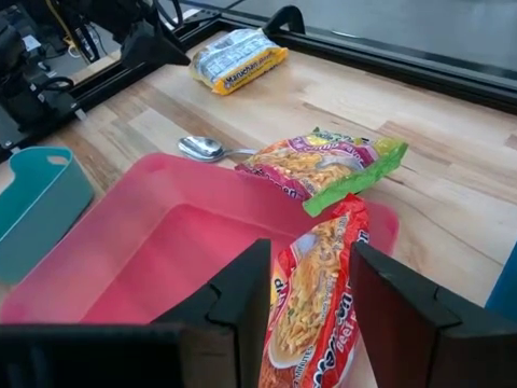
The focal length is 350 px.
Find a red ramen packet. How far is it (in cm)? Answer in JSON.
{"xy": [311, 337], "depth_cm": 17.1}
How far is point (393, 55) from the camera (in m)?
0.46
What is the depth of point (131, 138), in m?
0.50
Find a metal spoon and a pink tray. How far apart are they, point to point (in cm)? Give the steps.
Metal spoon: at (198, 147), depth ≈ 41.7 cm
Pink tray: at (186, 210), depth ≈ 38.1 cm
Gap in the image plane ≈ 7.4 cm
Depth gap = 41.7 − 38.1 = 3.6 cm
Total distance = √(gap in the image plane² + depth gap²) = √(7.4² + 3.6²) = 8.2 cm
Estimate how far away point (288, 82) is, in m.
0.51
